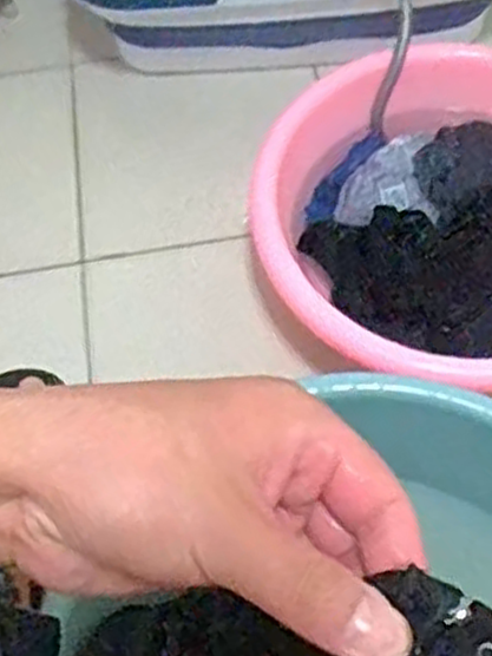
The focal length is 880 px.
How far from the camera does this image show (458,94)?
86.5cm

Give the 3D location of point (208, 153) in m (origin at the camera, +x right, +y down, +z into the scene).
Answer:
(-0.045, -0.208, 1.043)

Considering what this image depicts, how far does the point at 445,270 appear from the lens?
841mm

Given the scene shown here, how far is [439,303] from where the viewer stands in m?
0.83

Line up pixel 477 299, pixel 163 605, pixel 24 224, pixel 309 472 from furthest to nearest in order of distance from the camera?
pixel 24 224 → pixel 477 299 → pixel 163 605 → pixel 309 472

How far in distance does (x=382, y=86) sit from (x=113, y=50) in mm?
371

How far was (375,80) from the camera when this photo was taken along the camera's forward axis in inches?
34.50

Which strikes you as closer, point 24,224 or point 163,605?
point 163,605

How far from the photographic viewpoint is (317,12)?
93.6 cm

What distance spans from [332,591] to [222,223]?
0.79m

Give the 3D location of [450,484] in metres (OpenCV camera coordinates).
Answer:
(0.153, 0.116, 0.668)

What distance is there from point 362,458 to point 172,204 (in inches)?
30.93

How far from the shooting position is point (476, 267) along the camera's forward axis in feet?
2.75

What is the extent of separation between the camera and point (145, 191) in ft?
3.44

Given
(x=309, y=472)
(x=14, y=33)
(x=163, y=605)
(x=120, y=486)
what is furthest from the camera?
(x=14, y=33)

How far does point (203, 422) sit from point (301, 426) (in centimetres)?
3.2

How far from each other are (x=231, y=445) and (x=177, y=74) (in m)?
0.88

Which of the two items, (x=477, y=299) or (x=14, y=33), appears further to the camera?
(x=14, y=33)

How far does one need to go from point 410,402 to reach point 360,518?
0.40 metres

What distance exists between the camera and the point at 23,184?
1.04 meters

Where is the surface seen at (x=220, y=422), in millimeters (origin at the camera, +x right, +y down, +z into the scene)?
(-8, 28, 267)

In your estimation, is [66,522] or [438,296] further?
[438,296]

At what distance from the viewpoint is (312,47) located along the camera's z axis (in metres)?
1.01
